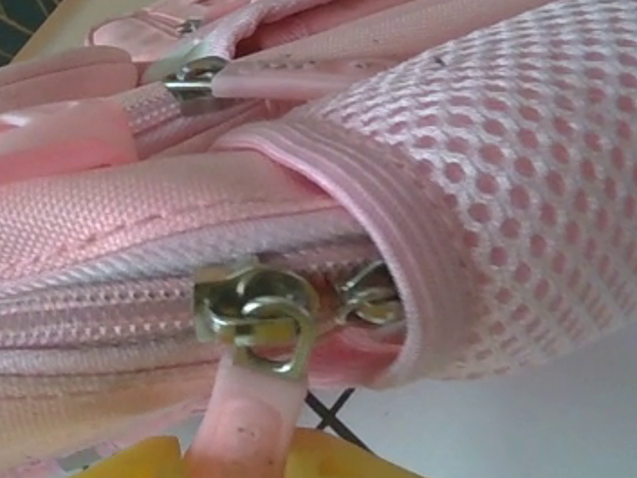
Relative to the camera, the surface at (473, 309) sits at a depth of 3.8 in.
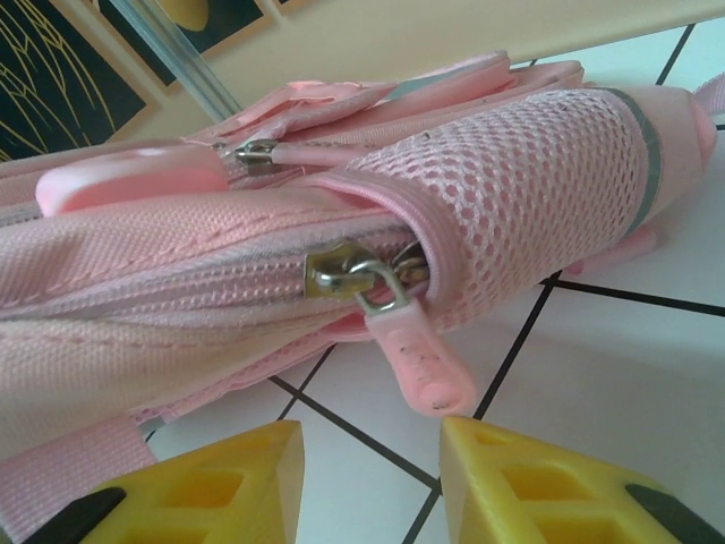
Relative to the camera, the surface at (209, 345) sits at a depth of 3.6 in.
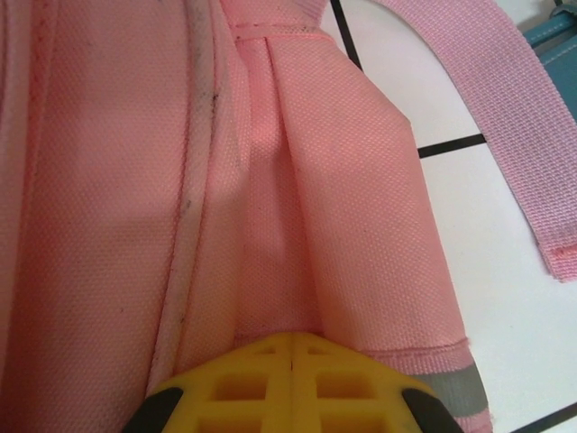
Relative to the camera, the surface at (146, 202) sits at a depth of 3.2 in.
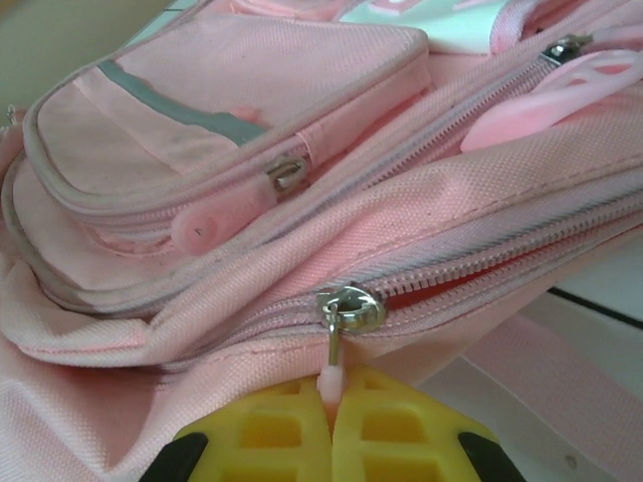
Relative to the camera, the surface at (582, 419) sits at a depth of 5.6 in.
